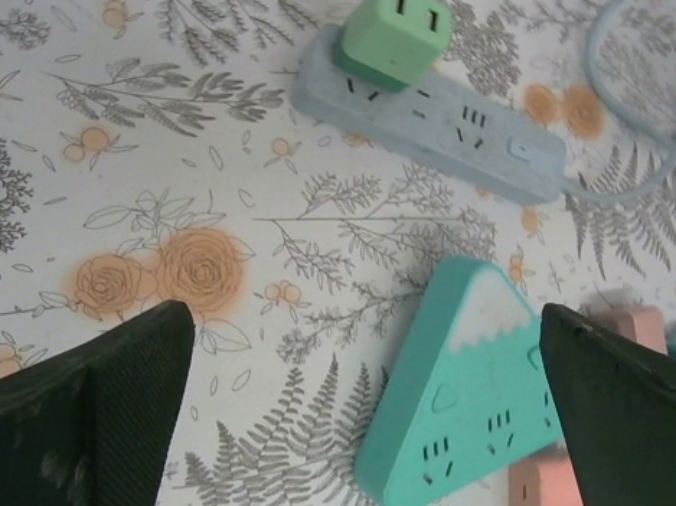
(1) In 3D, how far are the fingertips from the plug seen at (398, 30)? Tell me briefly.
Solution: The gap is 154 millimetres.
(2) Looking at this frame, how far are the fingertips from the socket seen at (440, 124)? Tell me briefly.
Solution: Looks like 189 millimetres.
